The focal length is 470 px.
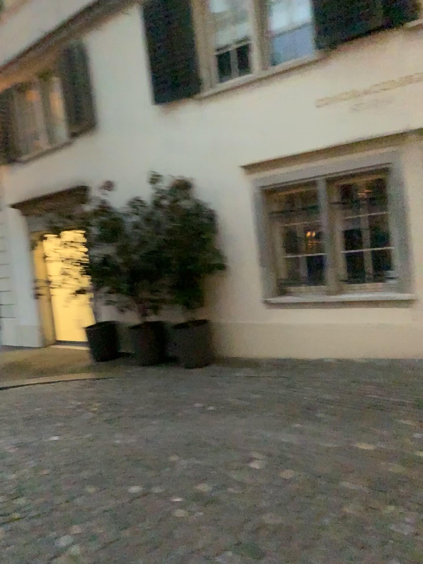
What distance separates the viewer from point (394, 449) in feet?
9.77

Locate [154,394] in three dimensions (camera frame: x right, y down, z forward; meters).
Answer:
(-0.58, 1.22, 4.82)

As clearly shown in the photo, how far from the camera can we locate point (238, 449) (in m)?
3.25

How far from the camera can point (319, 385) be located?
4.48m

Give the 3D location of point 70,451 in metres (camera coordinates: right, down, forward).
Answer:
(-1.08, 1.36, 3.62)

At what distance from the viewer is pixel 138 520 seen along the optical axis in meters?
2.52

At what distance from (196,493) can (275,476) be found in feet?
1.60

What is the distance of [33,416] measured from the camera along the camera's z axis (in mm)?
4605

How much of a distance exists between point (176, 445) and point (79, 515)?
3.12ft

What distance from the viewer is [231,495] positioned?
2.66 meters

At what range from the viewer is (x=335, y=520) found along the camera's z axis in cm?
231

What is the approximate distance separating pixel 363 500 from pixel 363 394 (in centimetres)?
171

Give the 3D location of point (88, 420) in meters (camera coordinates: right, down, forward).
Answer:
(-1.12, 1.32, 4.27)

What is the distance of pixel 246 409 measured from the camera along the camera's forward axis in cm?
403

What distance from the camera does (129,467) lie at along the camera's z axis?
320 centimetres
